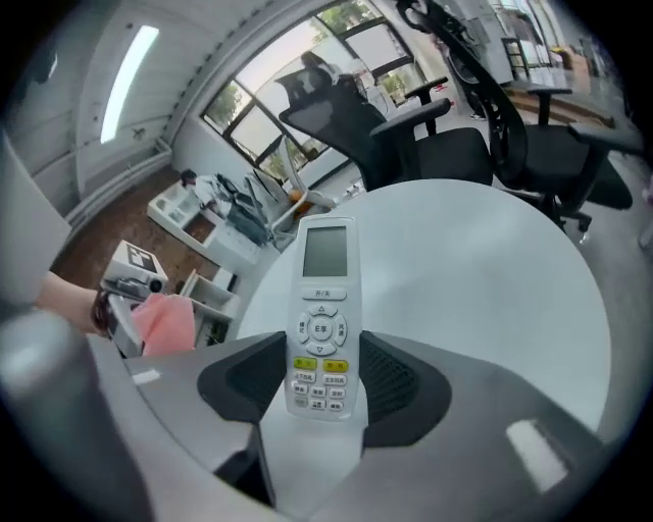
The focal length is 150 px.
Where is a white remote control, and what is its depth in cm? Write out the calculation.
Pixel: (324, 314)
Opposite edges: (288, 316), (361, 319)
Apparent span = sqrt((361 - 288)^2 + (319 - 316)^2) = 73 px
Actual span ≈ 4.7 cm
Distance from the camera = focal length * actual span / apparent span = 150 * 4.7 / 73 = 9.7 cm
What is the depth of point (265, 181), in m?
0.798
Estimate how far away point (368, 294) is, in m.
0.162
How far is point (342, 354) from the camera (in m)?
0.086
